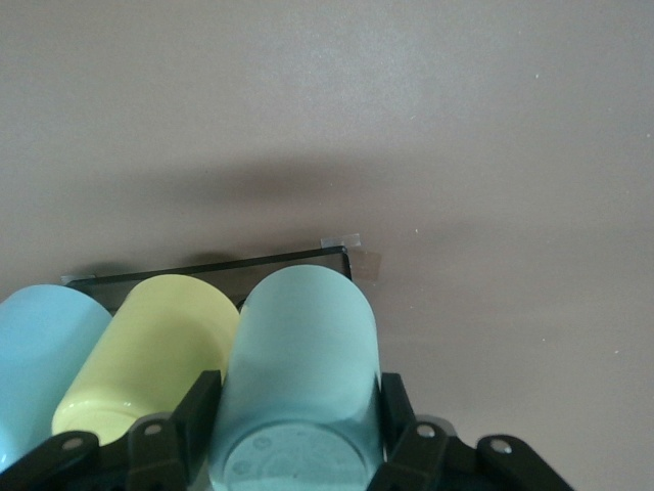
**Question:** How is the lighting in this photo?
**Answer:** It is fairly dim and soft, with a faint sheen on the plain surface.

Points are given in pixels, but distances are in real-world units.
**Question:** What's the spatial distance between pixel column 511, row 126 and pixel column 148, row 380?
**Answer:** Approx. 27.6 centimeters

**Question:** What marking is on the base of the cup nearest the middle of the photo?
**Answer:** Faint raised circular markings

**Question:** Pixel column 313, row 352 from pixel column 234, row 132, distance?
**Answer:** Approx. 19.8 centimeters

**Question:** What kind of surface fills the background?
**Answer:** It is a plain, smooth grey-beige surface with a few tiny specks.

**Question:** How distant is pixel column 18, row 39 from pixel column 585, row 369?
**Answer:** Approx. 50.0 centimeters

**Question:** How distant is pixel column 541, row 471 from the mint green cup at column 294, row 380?
**Answer:** Approx. 6.8 centimeters

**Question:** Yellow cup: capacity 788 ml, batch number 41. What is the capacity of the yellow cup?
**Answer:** 788 ml

